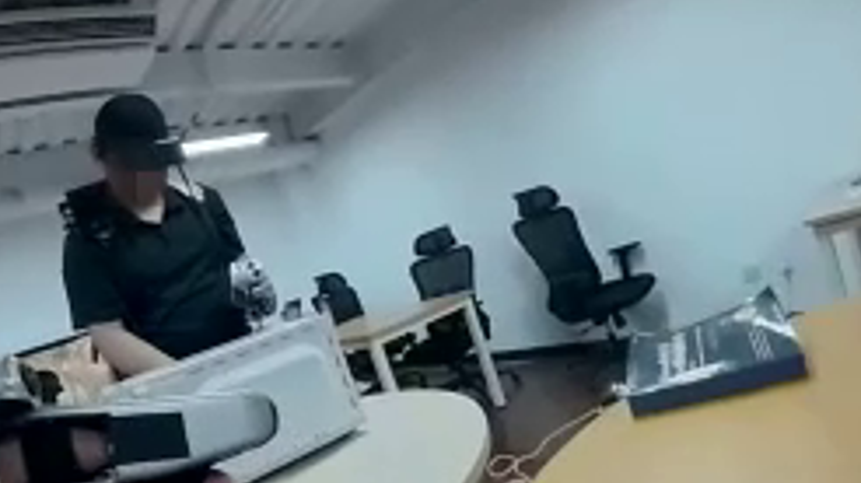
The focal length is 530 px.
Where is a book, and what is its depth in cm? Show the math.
Position in the image: (743, 351)
Edges: (627, 375), (793, 331)
Size in pixels = √((793 − 627)² + (375 − 331)²) = 172 px
Actual size ≈ 25.2 cm
Depth = focal length × actual size / size in pixels = 530 × 25.2 / 172 = 77.7 cm
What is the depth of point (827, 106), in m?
2.37
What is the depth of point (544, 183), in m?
3.61
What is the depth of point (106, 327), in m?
1.17
